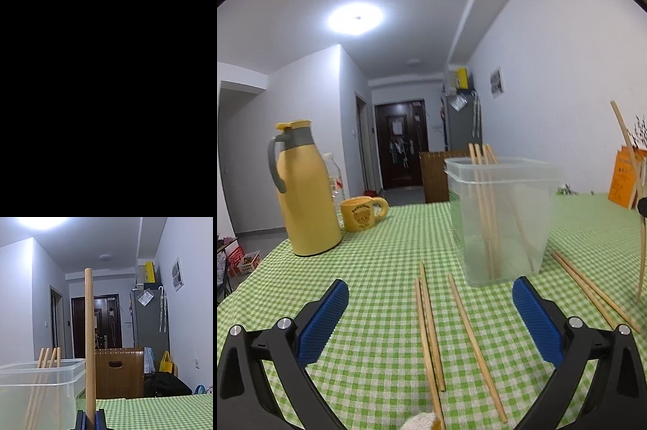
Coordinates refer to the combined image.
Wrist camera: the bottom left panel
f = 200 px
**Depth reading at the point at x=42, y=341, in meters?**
3.09 m

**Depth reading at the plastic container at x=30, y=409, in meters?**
0.23 m

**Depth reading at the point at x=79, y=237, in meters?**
3.21 m

